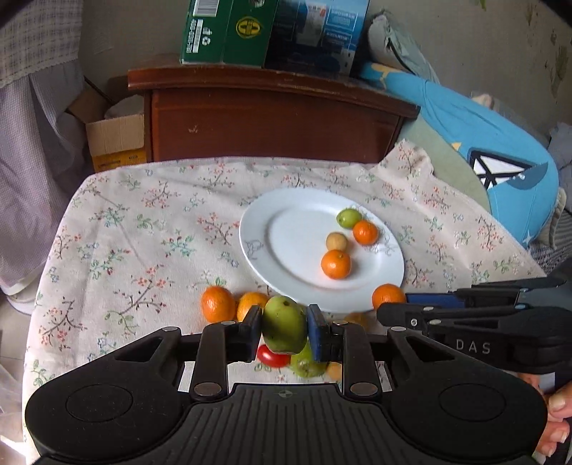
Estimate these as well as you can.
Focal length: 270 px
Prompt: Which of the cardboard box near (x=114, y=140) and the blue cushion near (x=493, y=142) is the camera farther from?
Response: The farther one is the cardboard box.

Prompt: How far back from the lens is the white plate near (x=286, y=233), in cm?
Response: That's 32.4 cm.

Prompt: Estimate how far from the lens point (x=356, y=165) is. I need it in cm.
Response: About 48.4 cm.

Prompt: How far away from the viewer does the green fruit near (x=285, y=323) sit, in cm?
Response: The depth is 13.9 cm.

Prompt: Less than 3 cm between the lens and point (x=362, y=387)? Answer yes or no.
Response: no

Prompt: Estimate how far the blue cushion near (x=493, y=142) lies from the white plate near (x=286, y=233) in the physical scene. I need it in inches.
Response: The distance is about 13.7 in.

